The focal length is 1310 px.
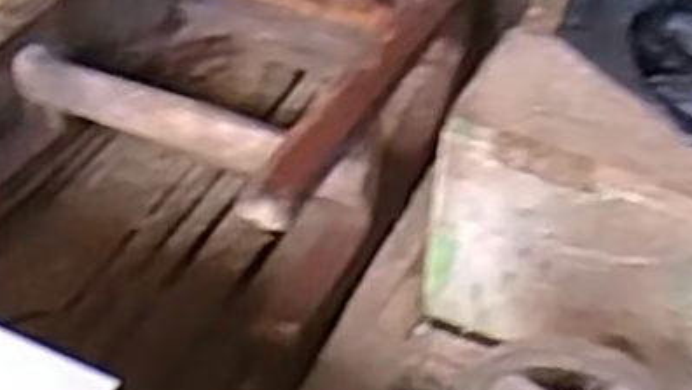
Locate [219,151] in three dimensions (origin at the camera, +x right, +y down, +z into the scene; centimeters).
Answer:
(-14.2, -4.9, 147.8)

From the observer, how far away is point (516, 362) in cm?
101.0

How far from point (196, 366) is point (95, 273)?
7.70 inches

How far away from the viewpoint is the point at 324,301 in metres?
1.400

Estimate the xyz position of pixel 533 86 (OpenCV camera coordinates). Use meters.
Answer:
(0.152, -0.087, 1.046)

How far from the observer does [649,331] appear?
1042mm

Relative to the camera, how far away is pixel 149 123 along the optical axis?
5.041 feet

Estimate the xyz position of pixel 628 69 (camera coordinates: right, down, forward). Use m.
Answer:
(0.217, -0.096, 0.991)

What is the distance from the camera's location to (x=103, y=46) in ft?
5.893

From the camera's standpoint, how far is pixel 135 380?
140.7 cm

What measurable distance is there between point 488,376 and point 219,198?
651mm

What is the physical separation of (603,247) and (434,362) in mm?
219

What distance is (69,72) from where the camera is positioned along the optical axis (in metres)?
1.587

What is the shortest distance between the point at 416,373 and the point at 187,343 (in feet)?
1.129

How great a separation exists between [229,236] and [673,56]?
0.669m

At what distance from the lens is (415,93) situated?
1.646 m

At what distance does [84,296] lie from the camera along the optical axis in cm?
148.8

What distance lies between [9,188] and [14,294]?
0.438 feet
